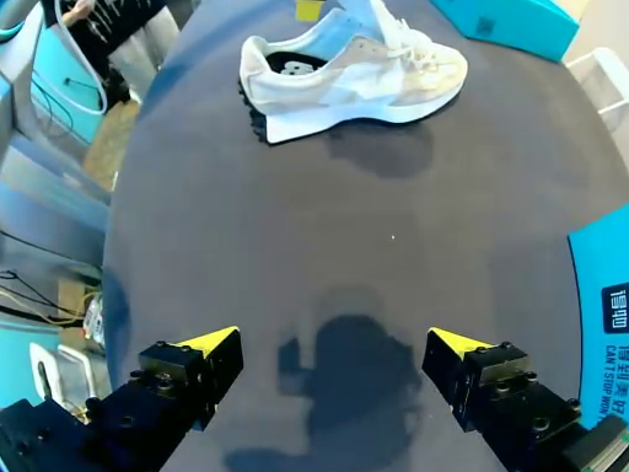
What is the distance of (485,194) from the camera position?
9.57 inches

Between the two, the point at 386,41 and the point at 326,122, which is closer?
the point at 386,41

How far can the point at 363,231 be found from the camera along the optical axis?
25.2 cm

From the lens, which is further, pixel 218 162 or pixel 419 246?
pixel 218 162

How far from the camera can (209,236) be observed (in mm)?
275

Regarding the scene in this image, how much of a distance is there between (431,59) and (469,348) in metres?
0.295

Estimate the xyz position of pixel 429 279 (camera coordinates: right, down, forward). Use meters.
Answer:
(0.110, 0.042, 0.229)

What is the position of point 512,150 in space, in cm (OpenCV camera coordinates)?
(25.8, -11.5, 25.2)

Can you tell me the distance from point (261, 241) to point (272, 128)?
13.0 cm

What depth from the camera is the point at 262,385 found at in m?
0.223

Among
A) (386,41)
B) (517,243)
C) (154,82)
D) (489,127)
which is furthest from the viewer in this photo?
(154,82)

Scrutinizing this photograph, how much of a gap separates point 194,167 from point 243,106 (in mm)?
111

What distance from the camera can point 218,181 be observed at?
29.4 cm

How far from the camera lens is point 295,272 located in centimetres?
25.0

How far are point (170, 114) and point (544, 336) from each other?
61.5cm

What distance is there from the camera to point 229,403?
22.1 cm

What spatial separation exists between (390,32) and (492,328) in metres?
0.313

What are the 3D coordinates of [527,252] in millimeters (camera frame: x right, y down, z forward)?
(238, 18, 218)

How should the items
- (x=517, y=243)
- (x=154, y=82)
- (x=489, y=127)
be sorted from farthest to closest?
(x=154, y=82), (x=489, y=127), (x=517, y=243)

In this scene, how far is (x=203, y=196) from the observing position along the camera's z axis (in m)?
0.291

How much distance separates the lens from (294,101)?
241 millimetres

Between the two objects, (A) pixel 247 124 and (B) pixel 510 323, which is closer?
(B) pixel 510 323

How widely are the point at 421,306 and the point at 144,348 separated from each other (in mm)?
325
